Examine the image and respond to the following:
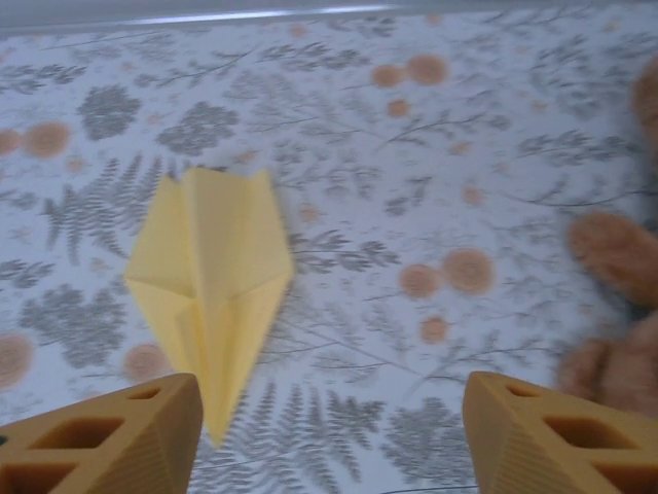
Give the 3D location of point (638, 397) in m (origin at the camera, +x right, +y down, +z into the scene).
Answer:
(0.185, 0.091, 0.241)

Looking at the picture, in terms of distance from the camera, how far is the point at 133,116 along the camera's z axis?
37.5 cm

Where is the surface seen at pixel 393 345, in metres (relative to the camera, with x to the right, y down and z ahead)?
(0.047, 0.074, 0.301)

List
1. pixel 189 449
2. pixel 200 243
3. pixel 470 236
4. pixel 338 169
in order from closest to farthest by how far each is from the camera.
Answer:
pixel 189 449 → pixel 200 243 → pixel 470 236 → pixel 338 169

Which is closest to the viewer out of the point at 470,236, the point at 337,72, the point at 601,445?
the point at 601,445

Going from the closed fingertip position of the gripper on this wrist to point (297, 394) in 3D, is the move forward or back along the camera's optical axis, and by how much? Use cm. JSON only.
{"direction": "forward", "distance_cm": 19.6}

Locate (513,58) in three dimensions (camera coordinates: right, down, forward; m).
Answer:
(0.180, -0.185, 0.395)

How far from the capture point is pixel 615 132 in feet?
1.19

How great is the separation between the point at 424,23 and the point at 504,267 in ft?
0.87

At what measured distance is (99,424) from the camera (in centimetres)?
7.2

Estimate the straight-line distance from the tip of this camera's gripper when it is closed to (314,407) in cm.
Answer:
20.9

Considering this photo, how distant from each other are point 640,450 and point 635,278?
0.28 meters

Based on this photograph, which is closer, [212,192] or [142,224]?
[212,192]

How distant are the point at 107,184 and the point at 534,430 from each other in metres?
0.37

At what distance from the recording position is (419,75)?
38.8 cm

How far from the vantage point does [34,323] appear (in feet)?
1.01

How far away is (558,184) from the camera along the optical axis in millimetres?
346

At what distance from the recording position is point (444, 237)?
0.33m

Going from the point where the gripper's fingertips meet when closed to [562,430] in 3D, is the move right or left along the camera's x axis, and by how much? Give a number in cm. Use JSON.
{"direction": "right", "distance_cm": 4.1}

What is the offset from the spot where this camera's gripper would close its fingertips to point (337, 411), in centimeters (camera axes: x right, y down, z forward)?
(0.5, 8.2, 19.2)

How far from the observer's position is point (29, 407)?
0.947ft

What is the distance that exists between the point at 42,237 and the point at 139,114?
5.39 inches

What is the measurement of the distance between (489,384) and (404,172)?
28.6 cm

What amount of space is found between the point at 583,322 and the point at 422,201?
0.505 ft

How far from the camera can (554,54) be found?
15.60 inches

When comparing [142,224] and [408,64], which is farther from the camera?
[408,64]

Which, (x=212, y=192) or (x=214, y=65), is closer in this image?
(x=212, y=192)
